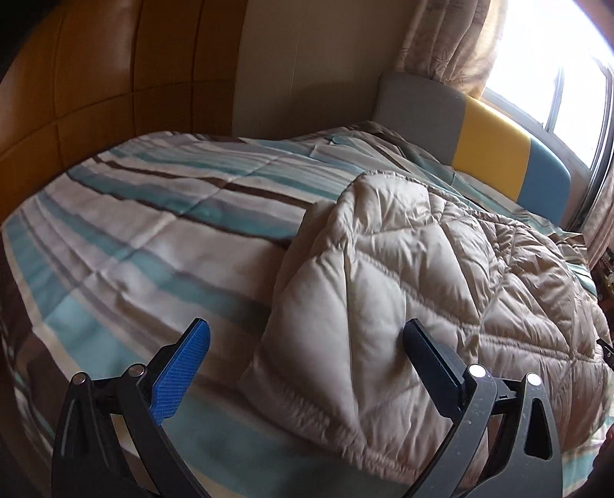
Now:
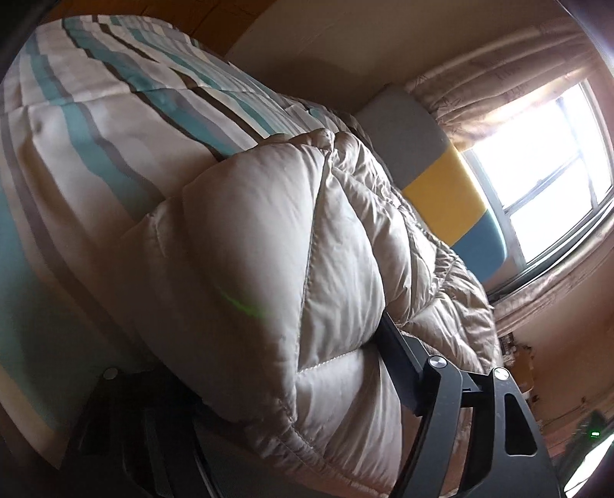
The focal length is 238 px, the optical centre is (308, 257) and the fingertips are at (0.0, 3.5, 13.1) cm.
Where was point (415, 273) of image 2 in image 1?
[471, 278]
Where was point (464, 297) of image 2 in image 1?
[532, 266]
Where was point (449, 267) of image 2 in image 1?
[512, 239]
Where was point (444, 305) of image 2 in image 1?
[509, 292]
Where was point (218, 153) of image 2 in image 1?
[276, 239]
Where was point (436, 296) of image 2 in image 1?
[500, 283]
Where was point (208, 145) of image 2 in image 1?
[265, 236]
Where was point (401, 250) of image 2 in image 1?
[447, 270]
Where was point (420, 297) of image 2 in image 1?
[482, 298]
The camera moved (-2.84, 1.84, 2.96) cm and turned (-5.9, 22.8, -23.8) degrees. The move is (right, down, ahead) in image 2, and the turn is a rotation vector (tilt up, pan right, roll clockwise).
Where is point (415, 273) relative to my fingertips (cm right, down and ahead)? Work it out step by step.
In image 1: (471, 278)
Lens distortion: too large to triangulate
Depth by eye ≈ 15.2 cm
Right of the camera ≈ 7.4 cm
Down from the camera ≈ 1.1 cm
From the fingertips = (right, down, depth) - fingertips = (7.4, 1.1, 15.2) - (0.0, 3.5, 13.1) = (7.4, -2.4, 2.1) cm
Between the fingers? no
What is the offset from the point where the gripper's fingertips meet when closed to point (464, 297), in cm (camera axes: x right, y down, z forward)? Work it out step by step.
In image 1: (532, 266)
Lens distortion: too large to triangulate
Depth by eye ≈ 19.1 cm
Right of the camera ≈ 14.9 cm
Down from the camera ≈ 3.9 cm
From the fingertips = (right, down, depth) - fingertips = (14.9, 3.9, 19.1) - (0.0, 3.5, 13.1) = (14.9, 0.4, 6.0) cm
Between the fingers? no
